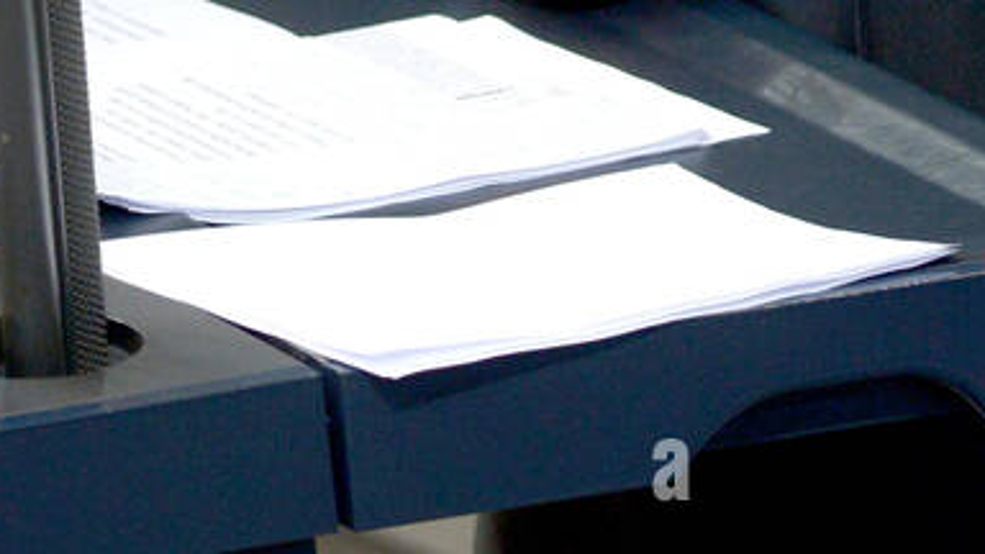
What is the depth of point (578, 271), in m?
4.016
